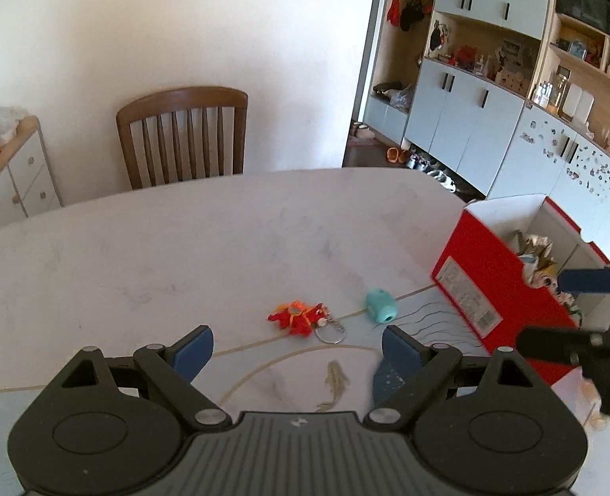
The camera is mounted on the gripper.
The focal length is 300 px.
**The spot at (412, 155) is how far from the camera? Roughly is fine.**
About 233 centimeters.

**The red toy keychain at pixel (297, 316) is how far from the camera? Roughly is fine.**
About 27 centimeters.

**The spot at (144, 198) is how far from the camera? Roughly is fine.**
About 40 centimeters.

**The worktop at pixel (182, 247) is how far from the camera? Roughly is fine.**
About 33 centimeters.

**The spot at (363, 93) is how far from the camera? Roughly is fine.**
About 268 centimeters.

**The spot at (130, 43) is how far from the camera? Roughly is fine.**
About 66 centimeters.

